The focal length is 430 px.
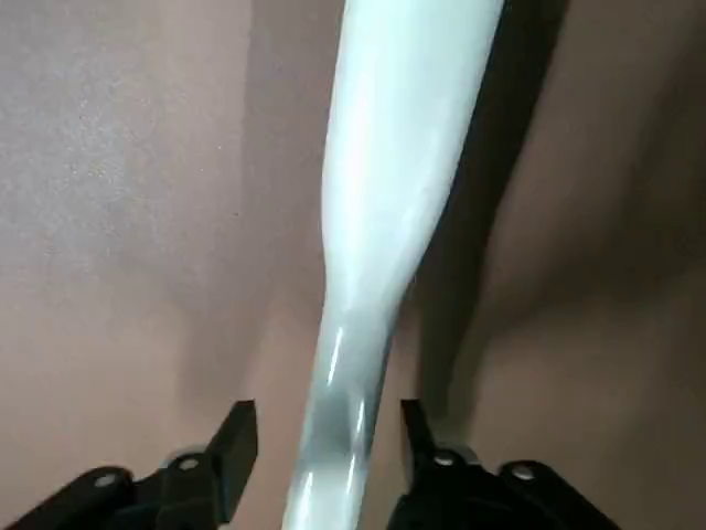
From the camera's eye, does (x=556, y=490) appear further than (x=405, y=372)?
No

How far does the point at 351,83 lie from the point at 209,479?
105mm

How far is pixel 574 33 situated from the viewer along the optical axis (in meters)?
0.152

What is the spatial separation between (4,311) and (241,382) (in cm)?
11.4

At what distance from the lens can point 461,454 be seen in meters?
0.115

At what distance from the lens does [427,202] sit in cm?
11.8

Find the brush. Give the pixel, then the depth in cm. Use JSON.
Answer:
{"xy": [386, 166], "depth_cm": 11.4}

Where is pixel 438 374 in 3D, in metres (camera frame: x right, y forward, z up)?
(0.041, 0.206, -0.052)

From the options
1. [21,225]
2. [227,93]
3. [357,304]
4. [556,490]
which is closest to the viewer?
[556,490]

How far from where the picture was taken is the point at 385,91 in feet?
0.356

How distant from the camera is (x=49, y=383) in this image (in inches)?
8.36

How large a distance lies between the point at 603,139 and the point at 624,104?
14 mm

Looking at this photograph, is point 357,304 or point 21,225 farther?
point 21,225

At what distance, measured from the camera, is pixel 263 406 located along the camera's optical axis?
215mm

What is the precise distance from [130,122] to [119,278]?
0.227 ft

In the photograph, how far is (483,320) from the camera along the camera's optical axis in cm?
19.5

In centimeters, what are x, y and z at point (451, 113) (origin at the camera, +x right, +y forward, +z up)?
(2.5, 11.1, 4.0)

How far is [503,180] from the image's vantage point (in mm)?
172
